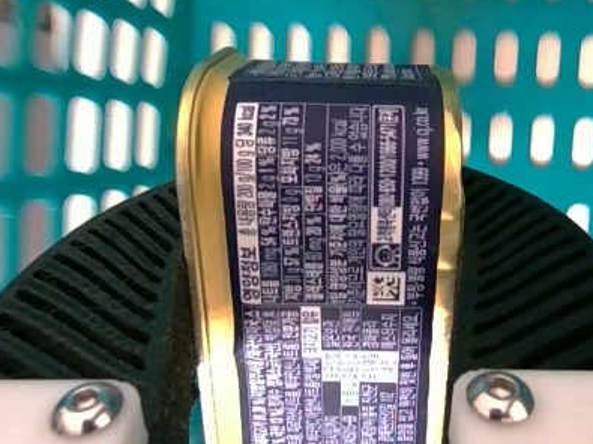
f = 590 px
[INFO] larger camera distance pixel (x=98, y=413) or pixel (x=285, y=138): pixel (x=285, y=138)
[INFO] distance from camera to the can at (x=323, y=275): 105 mm
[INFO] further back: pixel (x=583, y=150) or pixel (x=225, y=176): pixel (x=583, y=150)
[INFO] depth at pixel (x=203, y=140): 100 mm
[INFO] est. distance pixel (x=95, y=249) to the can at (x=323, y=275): 40 mm
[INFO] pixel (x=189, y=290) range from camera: 108 mm
